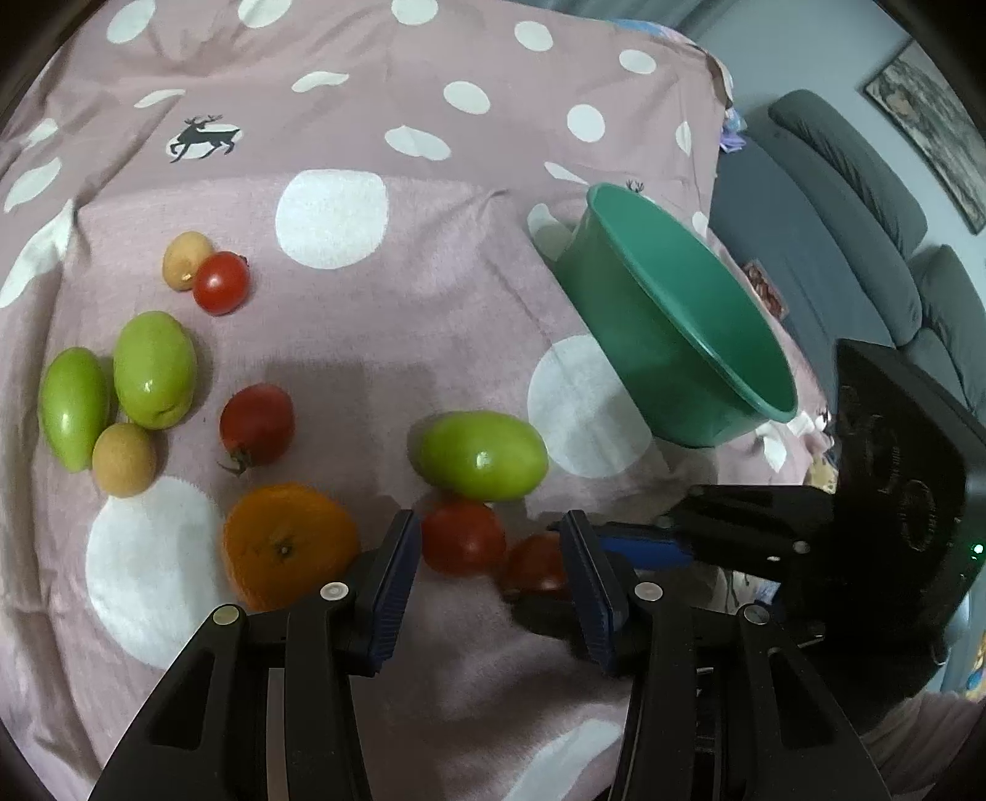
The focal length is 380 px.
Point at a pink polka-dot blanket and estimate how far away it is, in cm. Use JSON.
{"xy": [382, 344], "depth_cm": 17.0}
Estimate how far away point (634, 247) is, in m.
0.285
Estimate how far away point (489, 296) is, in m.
0.201
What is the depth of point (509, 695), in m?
0.109
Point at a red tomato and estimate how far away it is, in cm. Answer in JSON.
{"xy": [463, 538], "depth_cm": 12.2}
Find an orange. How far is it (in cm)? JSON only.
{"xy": [286, 543], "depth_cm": 8.6}
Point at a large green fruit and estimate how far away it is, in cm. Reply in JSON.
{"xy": [481, 455], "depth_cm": 13.4}
